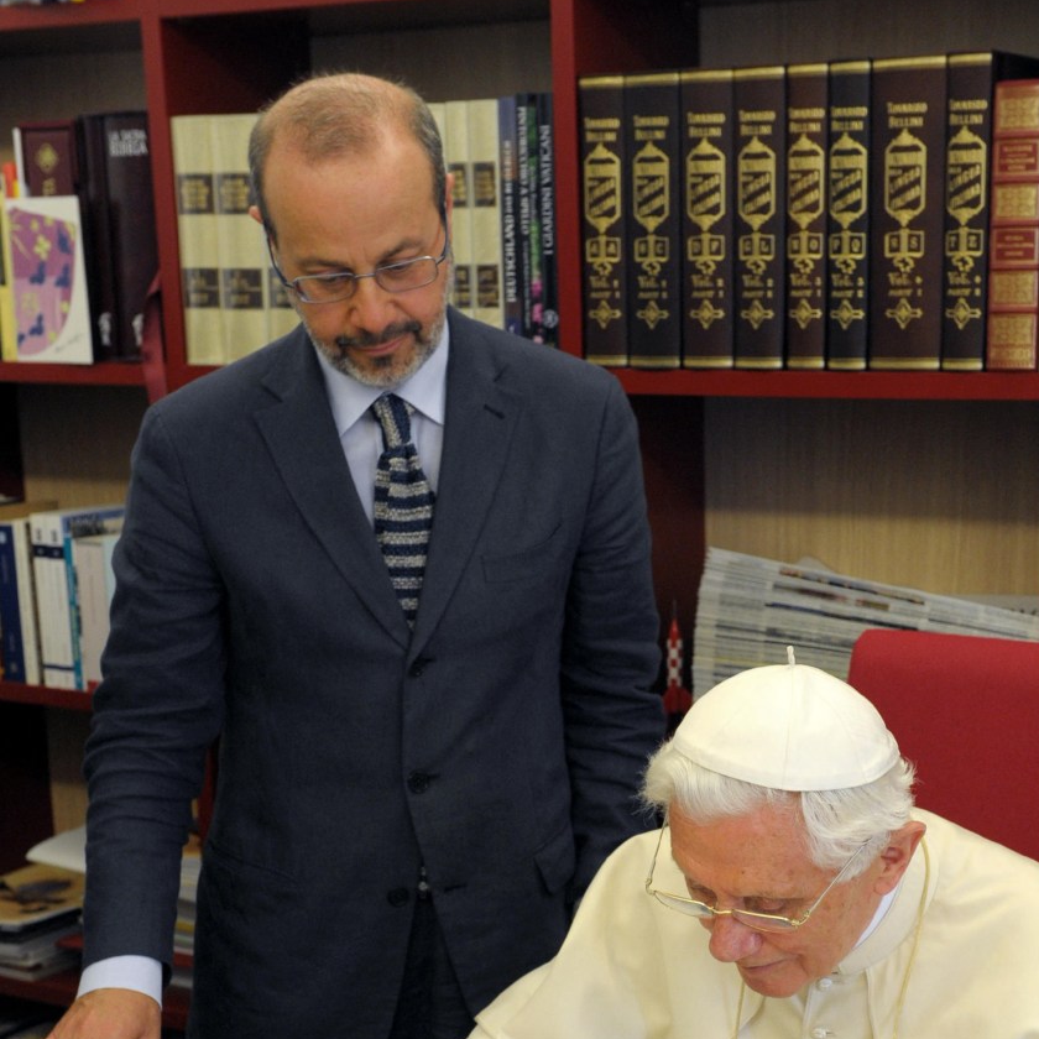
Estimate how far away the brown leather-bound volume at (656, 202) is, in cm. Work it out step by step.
Endpoints: (654, 75), (652, 367)
Physical size ≈ 39.5 cm
Size in pixels = √((654 - 652)² + (367 - 75)²) = 292 px
Focal length ≈ 1870 px
Depth = focal length × physical size / size in pixels = 1870 × 39.5 / 292 = 253.0 cm
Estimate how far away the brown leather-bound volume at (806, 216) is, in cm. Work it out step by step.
Endpoints: (808, 65), (806, 368)
Physical size ≈ 39.5 cm
Size in pixels = √((808 - 806)² + (368 - 65)²) = 303 px
Depth = focal length × physical size / size in pixels = 1870 × 39.5 / 303 = 243.8 cm
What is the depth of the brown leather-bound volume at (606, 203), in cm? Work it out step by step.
Endpoints: (601, 78), (606, 365)
Physical size ≈ 39.5 cm
Size in pixels = √((606 - 601)² + (365 - 78)²) = 287 px
Depth = focal length × physical size / size in pixels = 1870 × 39.5 / 287 = 257.4 cm
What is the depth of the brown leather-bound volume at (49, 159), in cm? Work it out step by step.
Endpoints: (45, 123), (45, 197)
Physical size ≈ 11.8 cm
Size in pixels = 197 - 123 = 74 px
Depth = focal length × physical size / size in pixels = 1870 × 11.8 / 74 = 298.2 cm
